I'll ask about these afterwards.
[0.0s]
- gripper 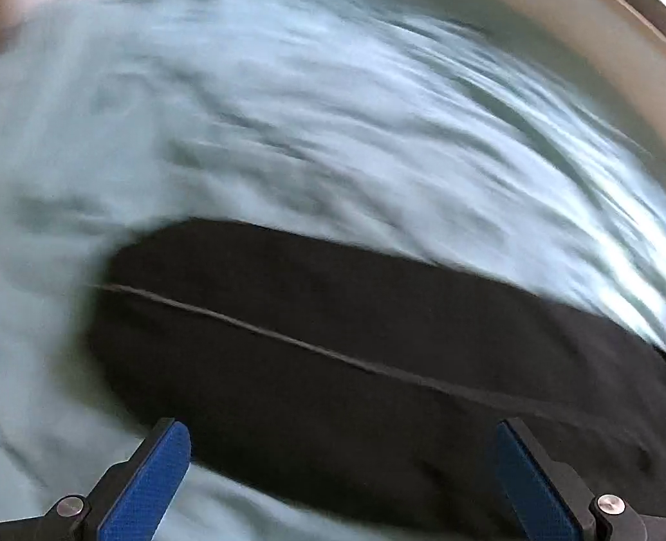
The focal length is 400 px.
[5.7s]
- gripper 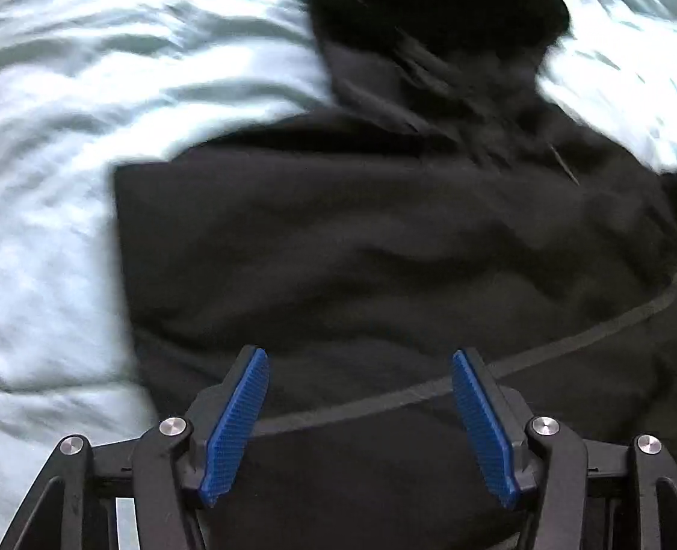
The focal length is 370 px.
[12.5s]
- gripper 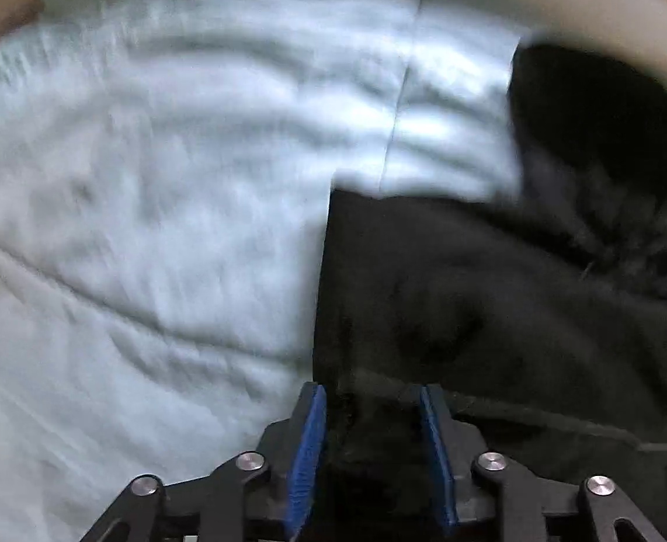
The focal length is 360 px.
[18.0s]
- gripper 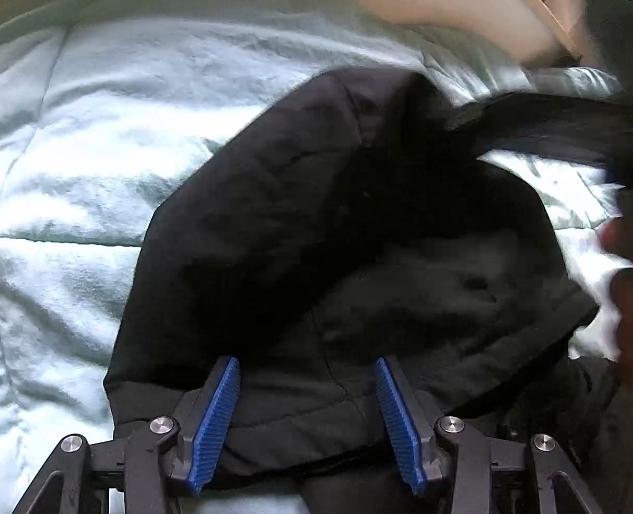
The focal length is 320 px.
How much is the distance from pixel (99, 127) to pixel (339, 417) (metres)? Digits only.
0.205
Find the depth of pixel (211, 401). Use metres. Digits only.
0.085
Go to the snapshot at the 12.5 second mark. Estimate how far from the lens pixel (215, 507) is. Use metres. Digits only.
0.062
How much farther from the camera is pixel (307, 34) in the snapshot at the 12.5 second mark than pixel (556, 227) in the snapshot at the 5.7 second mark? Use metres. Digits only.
0.131
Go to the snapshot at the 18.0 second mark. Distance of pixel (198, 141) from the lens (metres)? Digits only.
0.180
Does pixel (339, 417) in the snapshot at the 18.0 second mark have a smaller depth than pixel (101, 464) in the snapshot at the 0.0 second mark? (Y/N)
Y
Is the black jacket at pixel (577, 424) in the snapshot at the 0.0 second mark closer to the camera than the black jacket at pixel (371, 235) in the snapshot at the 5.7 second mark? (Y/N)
N
